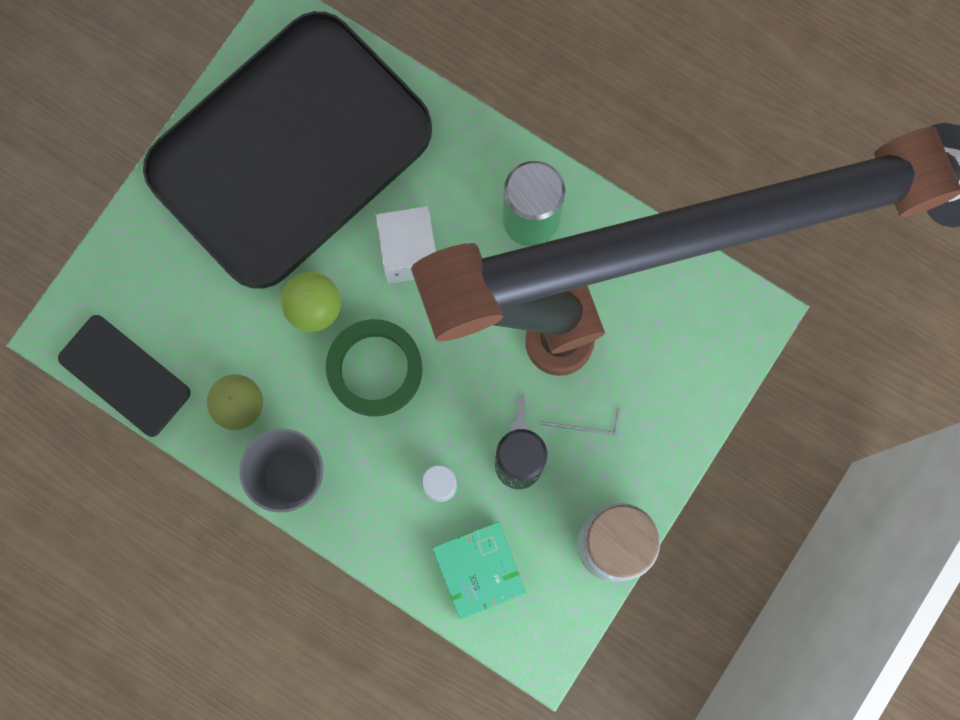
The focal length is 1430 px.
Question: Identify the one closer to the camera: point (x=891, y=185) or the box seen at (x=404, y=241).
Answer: point (x=891, y=185)

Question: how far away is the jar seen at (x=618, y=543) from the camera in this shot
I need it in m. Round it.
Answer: about 1.5 m

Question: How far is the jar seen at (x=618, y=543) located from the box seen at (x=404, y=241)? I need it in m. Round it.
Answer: about 0.4 m

